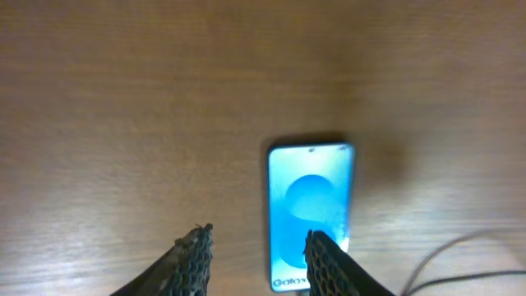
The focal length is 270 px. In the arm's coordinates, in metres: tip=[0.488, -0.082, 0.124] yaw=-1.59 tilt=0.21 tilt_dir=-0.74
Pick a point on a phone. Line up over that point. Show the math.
Phone: pixel (311, 168)
Where the gripper would land: (240, 141)
Error right in the image ≈ 0.058 m
Error up in the image ≈ -0.024 m
Image right, in the arm's axes = (cos(yaw), sin(yaw)) = (cos(-1.59), sin(-1.59)) = (-0.019, -1.000)
Image up, in the arm's axes = (-sin(yaw), cos(yaw)) = (1.000, -0.019)
Move = error right * image right + error up * image up = 0.058 * (-0.019, -1.000) + (-0.024) * (1.000, -0.019) = (-0.025, -0.058) m
Target = tip + move = (0.488, -0.082) + (-0.025, -0.058) = (0.463, -0.140) m
Length of the move = sqrt((-0.025)^2 + (-0.058)^2) = 0.063 m
Lined up to begin with (within 0.02 m)? 0.063 >= 0.02, so no
